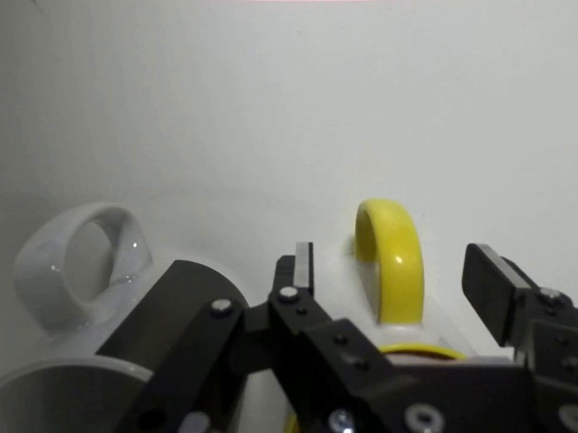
### Taking 10 in as the threshold, is the yellow handle seen at x=401, y=265 beyond it from the camera? Answer in JSON.
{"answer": false}

### At what distance from the camera does the spot at x=92, y=207 appear, in inches? Answer in JSON.
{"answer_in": 6.9}

### Camera distance of the spot at x=50, y=163, in inches? Answer in JSON.
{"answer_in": 8.5}

### How far back from the lens is the spot at x=35, y=178, in inches? Answer in JSON.
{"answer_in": 8.6}

### Which has the lower depth value, the spot at x=18, y=122 or the spot at x=453, y=366? Answer in JSON.
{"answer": "spot at x=453, y=366"}

### What is the distance between the camera and the spot at x=144, y=115, in inches? Answer in JSON.
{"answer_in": 8.3}

### The spot at x=469, y=319 is how far from the camera, in inches? Answer in JSON.
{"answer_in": 9.1}

